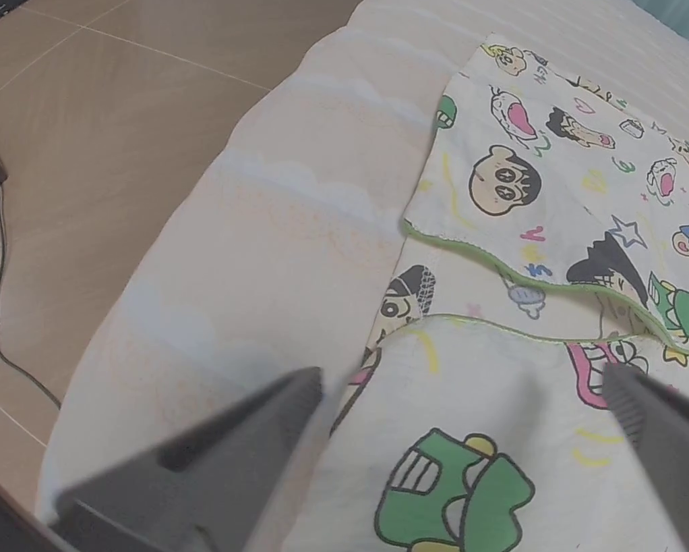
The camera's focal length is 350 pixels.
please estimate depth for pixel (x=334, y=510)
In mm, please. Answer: 95 millimeters from the camera.
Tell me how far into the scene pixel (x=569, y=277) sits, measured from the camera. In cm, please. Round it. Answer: Somewhere near 13 centimeters.
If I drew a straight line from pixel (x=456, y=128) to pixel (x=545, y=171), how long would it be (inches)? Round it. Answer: Estimated: 2 inches.
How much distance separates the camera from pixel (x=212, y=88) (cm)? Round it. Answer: It's 77 centimeters away.
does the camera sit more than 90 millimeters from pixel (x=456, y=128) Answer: Yep.
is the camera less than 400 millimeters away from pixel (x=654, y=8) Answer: Nope.
